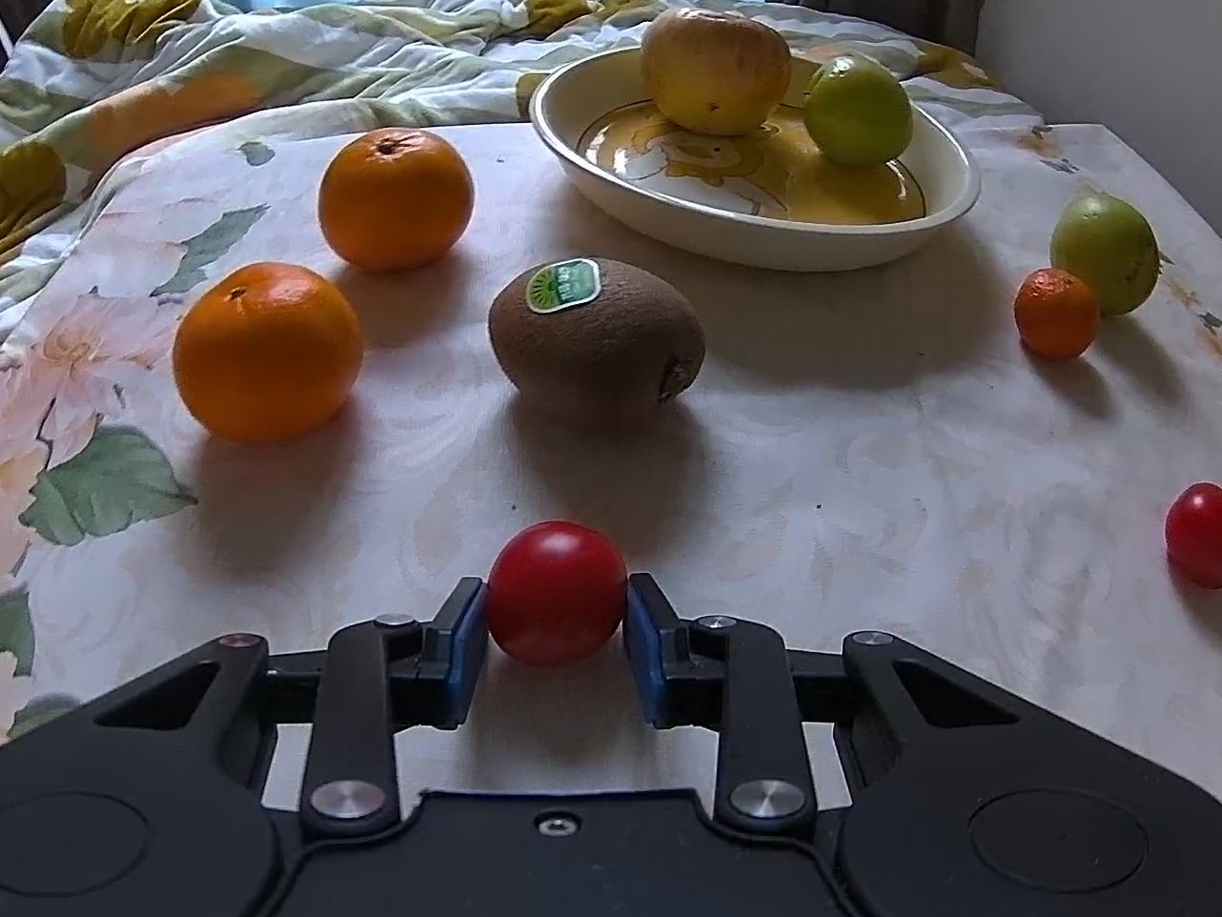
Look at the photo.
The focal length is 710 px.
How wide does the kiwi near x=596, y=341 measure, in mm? 59 millimetres or so.
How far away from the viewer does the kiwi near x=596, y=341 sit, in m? Maybe 0.180 metres.
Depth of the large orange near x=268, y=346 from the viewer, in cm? The camera is 18.0 centimetres from the large orange near x=268, y=346.
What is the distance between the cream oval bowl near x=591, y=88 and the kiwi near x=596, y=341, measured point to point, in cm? Just about 20.4 centimetres.
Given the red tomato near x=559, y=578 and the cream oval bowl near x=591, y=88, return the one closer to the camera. The nearer one is the red tomato.
